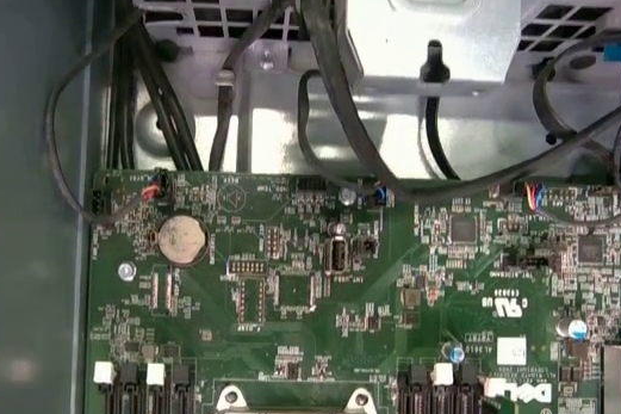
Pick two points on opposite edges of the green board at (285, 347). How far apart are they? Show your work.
True size ≈ 22.5 cm
Edges: (88, 334), (600, 368)
Size in the image = √((600 − 88)² + (368 − 334)²) = 513 px
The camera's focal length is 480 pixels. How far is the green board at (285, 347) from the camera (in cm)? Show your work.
Depth = focal length × true size ÷ size in the image = 480 × 22.5 ÷ 513 = 21.1 cm
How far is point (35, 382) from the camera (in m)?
0.161
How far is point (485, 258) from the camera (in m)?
0.208
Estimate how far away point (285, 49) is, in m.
0.218
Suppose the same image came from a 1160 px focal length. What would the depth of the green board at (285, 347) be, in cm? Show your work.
Depth = focal length × true size ÷ size in the image = 1160 × 22.5 ÷ 513 = 50.9 cm
